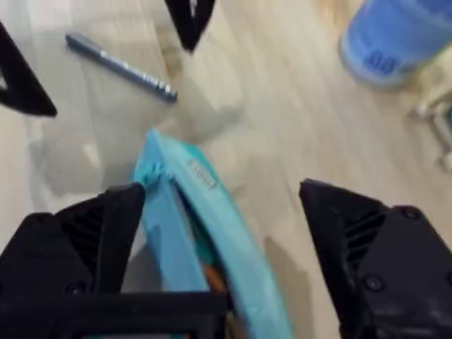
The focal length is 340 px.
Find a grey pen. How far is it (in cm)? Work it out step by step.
Location: (123, 69)
Opposite edges: (65, 36), (176, 99)
Size in the image = sqrt((176 - 65)^2 + (99 - 36)^2) = 128 px
Physical size: about 14.8 cm
Depth = focal length * physical size / size in the image = 340 * 14.8 / 128 = 39.3 cm
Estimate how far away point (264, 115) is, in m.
0.40
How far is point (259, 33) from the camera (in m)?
0.44
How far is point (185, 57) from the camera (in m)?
0.41
